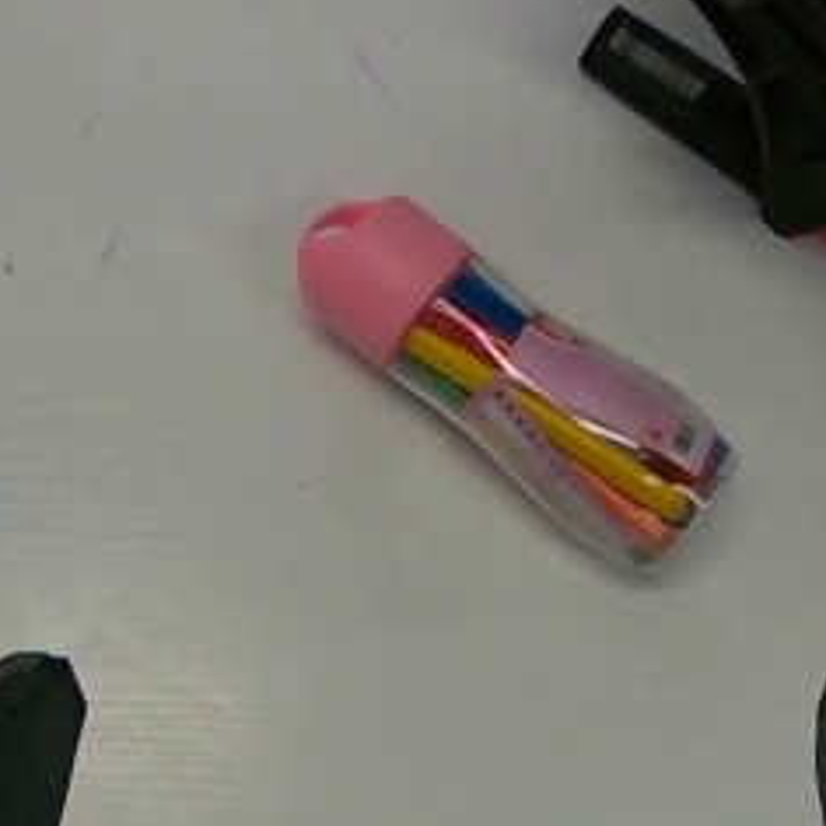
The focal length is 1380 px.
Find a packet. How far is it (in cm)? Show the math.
Pixel: (512, 386)
Edge pixels: (319, 214), (695, 522)
Apparent span = sqrt((695 - 319)^2 + (522 - 214)^2) = 486 px
Actual span: about 13.2 cm
Distance = focal length * actual span / apparent span = 1380 * 13.2 / 486 = 37.5 cm
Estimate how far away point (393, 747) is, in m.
0.376
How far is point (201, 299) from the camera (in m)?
0.392
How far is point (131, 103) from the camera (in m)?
0.401
